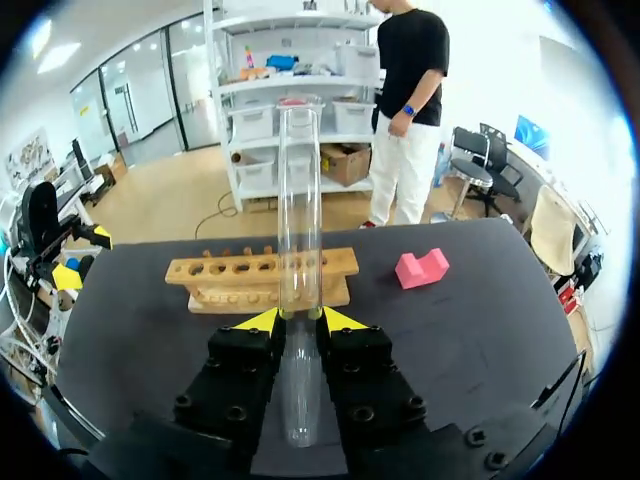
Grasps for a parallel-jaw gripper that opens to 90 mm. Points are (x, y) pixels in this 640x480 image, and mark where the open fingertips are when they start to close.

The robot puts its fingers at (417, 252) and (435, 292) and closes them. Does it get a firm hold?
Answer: Yes

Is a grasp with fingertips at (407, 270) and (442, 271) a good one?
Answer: No

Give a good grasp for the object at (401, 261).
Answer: [[411, 293], [423, 255]]

